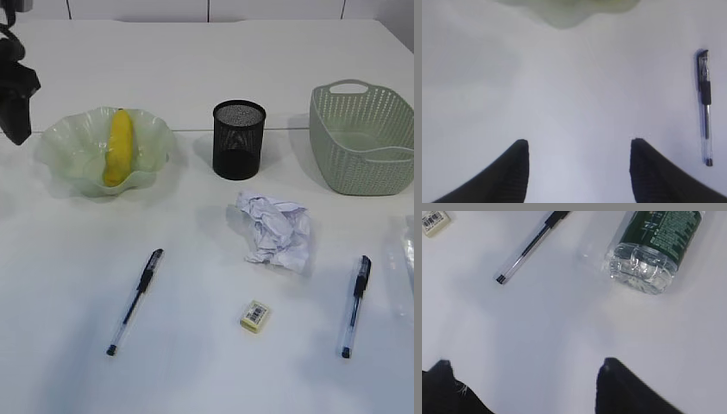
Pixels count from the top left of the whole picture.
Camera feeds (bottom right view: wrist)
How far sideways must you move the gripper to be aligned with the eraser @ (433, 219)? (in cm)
9.6 cm to the left
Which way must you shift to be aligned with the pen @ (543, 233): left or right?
right
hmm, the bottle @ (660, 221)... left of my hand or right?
right
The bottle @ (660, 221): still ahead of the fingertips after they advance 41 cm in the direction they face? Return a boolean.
false
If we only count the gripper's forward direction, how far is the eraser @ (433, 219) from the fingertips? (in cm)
29.3 cm
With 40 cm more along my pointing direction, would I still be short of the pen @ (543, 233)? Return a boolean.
false
